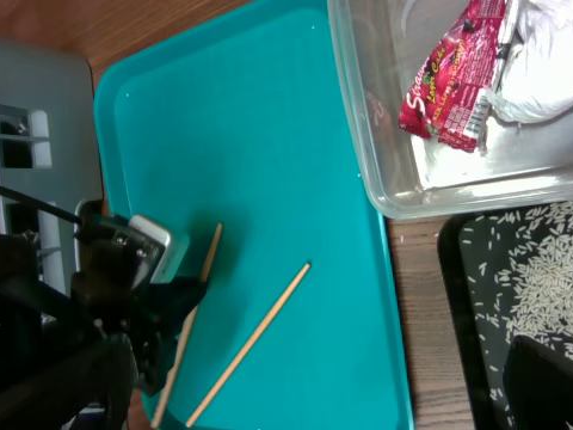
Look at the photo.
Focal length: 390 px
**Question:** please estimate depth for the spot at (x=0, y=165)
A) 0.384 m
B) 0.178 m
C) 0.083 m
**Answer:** A

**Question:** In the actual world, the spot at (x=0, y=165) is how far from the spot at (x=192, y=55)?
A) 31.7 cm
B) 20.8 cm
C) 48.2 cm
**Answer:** B

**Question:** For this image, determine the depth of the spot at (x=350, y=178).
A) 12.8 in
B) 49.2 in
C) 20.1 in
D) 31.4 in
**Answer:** A

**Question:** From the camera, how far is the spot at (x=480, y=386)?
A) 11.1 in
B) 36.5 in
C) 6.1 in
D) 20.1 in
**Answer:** A

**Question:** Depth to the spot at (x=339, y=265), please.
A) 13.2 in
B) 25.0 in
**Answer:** A

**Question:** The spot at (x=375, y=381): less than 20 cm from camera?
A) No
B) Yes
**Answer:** A

